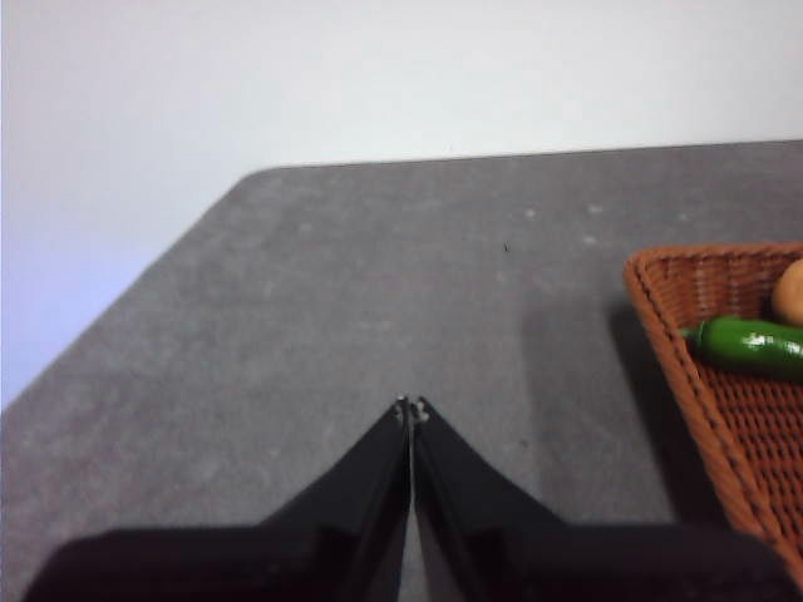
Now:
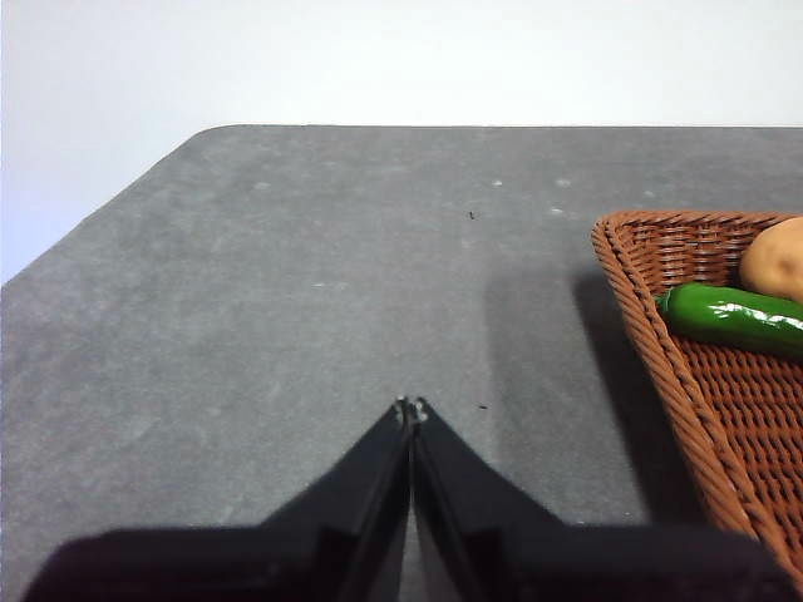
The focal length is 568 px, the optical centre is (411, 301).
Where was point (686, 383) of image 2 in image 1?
[716, 425]
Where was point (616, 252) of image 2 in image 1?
[647, 292]
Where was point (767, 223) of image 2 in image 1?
[797, 254]
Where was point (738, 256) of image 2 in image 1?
[770, 287]
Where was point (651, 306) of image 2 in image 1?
[682, 348]
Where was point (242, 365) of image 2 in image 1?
[297, 407]
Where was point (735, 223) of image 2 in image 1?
[766, 256]
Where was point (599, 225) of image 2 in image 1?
[629, 263]
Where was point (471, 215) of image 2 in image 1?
[505, 248]
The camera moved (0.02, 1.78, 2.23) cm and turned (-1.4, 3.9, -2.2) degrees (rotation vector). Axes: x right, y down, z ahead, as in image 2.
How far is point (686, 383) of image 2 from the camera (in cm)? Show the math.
Match in image 1: (716, 425)
Lens distortion: small
Corrected for the turn = (716, 425) rotated by (1.4, -3.9, 2.2) degrees = (662, 417)
Disparity in y = 417 - 383 = 34 px
Pixels from centre = 417 - 301 = 116 px
Depth = (focal length * move down - pixels from centre * move ahead) / disparity = (568 * 1.78 - 116 * 2.23) / 34 = (1011.04 - 258.68) / 34 = 752.36 / 34 = 22.1 cm
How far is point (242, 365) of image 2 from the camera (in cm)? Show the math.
Match in image 1: (297, 407)
Lens distortion: small
Corrected for the turn = (297, 407) rotated by (1.4, -3.9, 2.2) degrees = (253, 389)
Disparity in y = 389 - 365 = 24 px
Pixels from centre = 389 - 301 = 88 px
Depth = (focal length * move down - pixels from centre * move ahead) / disparity = (568 * 1.78 - 88 * 2.23) / 24 = (1011.04 - 196.24) / 24 = 814.8 / 24 = 33.9 cm
